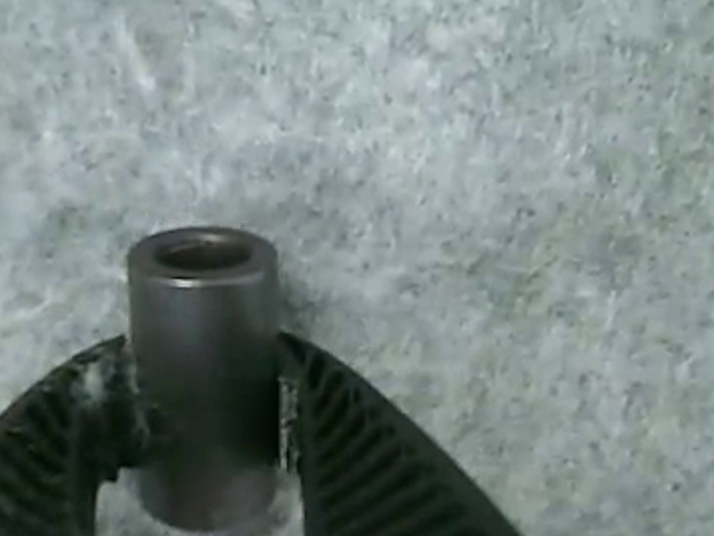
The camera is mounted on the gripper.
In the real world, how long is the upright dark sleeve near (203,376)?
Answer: 1.5 inches
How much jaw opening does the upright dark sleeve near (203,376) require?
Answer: 0.7 inches
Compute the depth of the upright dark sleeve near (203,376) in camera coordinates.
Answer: 4.3 inches
